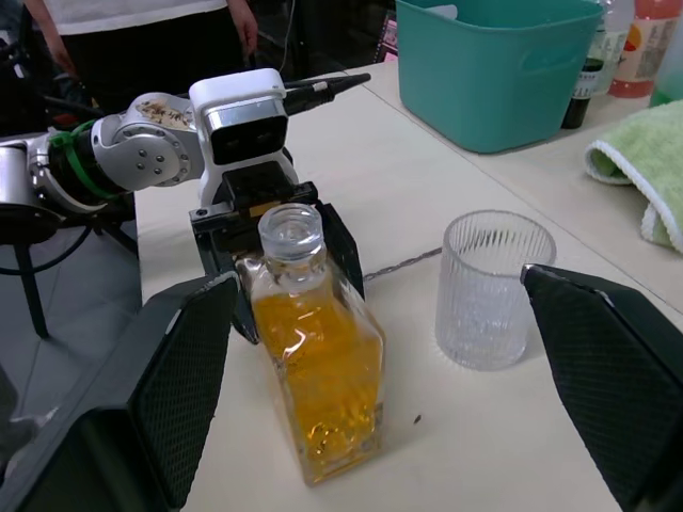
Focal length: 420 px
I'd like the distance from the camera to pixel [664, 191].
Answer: 36.2 cm.
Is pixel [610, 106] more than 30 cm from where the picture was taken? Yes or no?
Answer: Yes.
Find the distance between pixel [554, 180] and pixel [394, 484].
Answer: 37.5 cm.
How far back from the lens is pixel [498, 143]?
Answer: 50.3 cm.
